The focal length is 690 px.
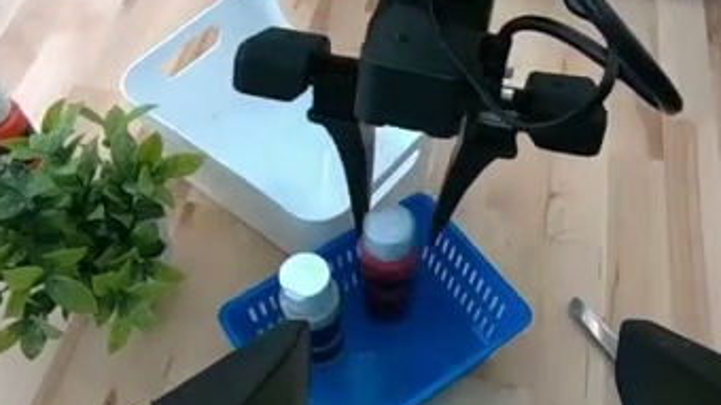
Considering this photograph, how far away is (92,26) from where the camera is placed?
2.063 feet

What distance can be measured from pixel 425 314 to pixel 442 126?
0.195 m

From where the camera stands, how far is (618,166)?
52.4cm

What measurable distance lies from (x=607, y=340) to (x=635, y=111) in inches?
8.37

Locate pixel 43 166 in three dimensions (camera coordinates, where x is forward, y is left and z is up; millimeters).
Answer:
(354, 158, 18)

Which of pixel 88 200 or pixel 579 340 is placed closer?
pixel 88 200

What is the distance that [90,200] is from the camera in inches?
14.55

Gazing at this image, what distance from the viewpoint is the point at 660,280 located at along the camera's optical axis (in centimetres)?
46.7

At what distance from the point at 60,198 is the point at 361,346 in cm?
20.1

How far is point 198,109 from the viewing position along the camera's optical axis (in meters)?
0.539

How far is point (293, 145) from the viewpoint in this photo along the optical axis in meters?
0.536

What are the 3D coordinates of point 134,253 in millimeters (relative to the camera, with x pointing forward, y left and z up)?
(371, 119, -27)

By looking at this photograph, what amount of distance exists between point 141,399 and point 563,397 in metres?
0.266

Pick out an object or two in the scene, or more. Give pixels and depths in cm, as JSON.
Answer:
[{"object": "blue basket", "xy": [467, 283], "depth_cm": 43.7}]

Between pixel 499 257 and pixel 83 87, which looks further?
pixel 83 87

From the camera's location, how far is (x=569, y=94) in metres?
0.337

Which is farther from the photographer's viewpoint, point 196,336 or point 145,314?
point 196,336

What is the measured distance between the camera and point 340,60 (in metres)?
0.358
